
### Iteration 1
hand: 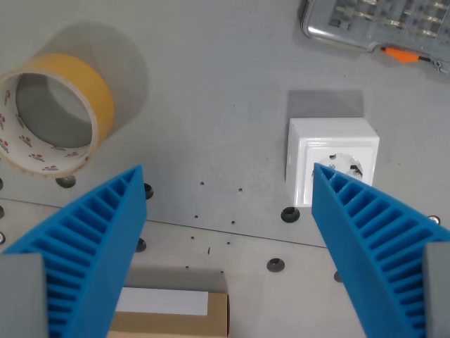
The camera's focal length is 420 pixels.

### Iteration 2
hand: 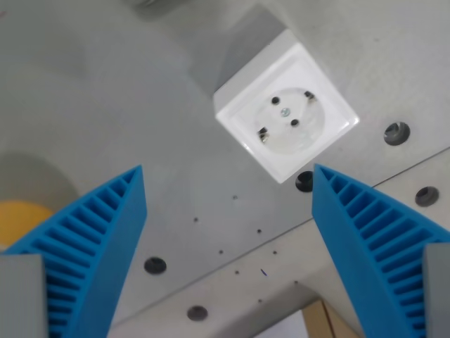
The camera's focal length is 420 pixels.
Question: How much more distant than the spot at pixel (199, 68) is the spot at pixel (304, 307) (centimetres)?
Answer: 9.3 cm

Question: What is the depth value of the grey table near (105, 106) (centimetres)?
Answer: 28.8 cm

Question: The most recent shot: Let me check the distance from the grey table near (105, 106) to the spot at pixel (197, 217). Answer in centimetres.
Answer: 10.7 cm

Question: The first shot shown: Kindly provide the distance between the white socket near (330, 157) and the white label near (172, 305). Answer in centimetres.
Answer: 21.4 cm

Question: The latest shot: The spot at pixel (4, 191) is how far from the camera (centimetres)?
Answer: 31.3 cm

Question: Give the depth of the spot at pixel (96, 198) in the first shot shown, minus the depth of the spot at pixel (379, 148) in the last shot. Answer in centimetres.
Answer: -18.7 cm

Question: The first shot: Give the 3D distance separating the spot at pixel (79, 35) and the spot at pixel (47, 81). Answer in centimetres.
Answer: 4.8 cm

